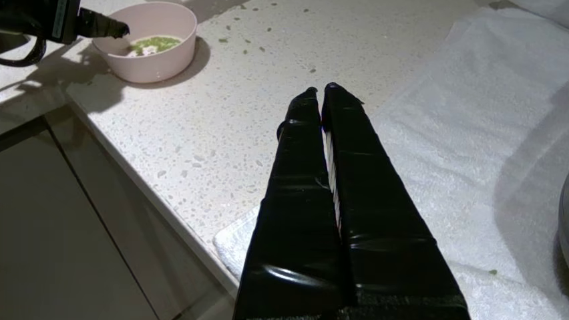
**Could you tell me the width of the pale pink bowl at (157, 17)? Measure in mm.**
Probably around 118 mm.

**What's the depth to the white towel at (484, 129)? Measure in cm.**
42.7 cm, roughly.

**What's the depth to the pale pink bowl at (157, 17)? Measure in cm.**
The pale pink bowl at (157, 17) sits about 55.6 cm away.

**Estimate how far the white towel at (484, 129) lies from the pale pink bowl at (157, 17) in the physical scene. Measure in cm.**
Somewhere around 40.7 cm.

